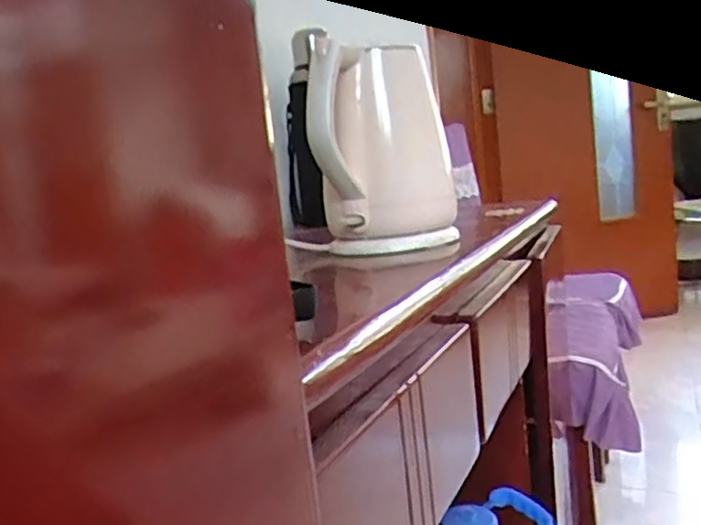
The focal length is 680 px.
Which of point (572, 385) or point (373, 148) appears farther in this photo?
point (572, 385)

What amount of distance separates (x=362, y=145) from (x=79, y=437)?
0.940m

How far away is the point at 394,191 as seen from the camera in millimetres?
776

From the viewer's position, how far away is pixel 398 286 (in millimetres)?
746

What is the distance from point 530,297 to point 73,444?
0.944m

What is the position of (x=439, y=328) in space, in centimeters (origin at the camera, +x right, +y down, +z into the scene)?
(7.7, 5.7, 58.9)

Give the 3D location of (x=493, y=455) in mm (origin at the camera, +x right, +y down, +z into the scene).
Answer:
(202, 273, 965)

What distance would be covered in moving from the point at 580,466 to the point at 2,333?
1.534 metres

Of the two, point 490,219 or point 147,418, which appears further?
point 147,418

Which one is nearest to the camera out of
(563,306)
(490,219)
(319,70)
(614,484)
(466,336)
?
(466,336)

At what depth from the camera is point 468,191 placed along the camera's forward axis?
6.335 ft

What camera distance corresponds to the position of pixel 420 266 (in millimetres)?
709

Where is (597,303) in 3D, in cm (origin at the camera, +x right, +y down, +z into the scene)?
(54.7, 9.0, 151.5)

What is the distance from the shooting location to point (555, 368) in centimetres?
120.7

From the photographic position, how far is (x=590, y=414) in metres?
1.233

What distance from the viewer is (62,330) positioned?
1.906m

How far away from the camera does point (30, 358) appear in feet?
6.310

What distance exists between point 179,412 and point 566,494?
75.6 cm

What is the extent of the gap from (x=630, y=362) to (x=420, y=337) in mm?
1599

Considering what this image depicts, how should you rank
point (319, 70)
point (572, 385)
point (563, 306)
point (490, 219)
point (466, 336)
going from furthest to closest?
point (563, 306) → point (572, 385) → point (490, 219) → point (319, 70) → point (466, 336)

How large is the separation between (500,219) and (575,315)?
55.0 cm

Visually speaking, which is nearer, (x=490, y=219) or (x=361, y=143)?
(x=361, y=143)

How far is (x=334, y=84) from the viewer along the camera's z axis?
69.1cm
